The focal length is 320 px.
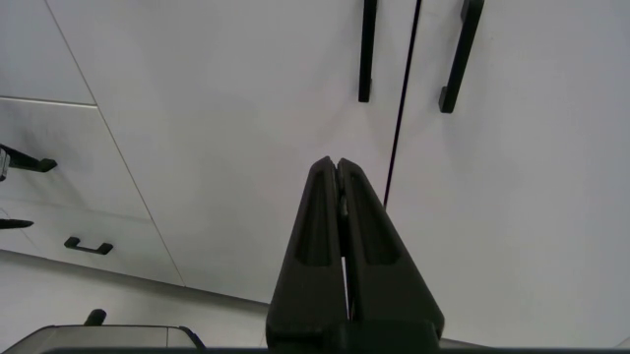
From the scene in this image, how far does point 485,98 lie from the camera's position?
0.298 m

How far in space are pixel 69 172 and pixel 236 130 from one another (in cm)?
33.3

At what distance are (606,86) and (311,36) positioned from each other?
0.840ft

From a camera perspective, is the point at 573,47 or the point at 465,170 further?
the point at 465,170

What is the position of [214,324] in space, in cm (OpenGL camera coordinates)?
(-22.8, -33.1, -72.7)

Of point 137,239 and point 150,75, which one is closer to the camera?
point 150,75

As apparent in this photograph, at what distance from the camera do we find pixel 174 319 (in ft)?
2.428

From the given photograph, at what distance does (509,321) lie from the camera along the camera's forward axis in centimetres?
51.9

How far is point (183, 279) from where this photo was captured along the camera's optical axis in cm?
68.0

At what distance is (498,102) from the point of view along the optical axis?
11.74 inches

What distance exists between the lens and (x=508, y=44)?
10.43 inches

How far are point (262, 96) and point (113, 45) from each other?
0.168m

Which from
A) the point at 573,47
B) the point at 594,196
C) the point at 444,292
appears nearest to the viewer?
the point at 573,47

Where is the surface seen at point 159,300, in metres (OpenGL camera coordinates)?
(-0.372, -0.295, -0.771)

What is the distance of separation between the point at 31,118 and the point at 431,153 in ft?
1.758

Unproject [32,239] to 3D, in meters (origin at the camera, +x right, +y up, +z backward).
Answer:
(-0.635, -0.138, -0.720)

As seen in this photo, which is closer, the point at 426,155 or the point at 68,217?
the point at 426,155

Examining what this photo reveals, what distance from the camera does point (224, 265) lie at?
1.980 feet

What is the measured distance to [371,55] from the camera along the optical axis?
0.912 feet

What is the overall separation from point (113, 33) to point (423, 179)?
0.371 metres

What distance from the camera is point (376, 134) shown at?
0.348 metres

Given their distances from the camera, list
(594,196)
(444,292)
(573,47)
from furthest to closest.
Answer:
1. (444,292)
2. (594,196)
3. (573,47)

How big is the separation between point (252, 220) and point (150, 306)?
0.466 m
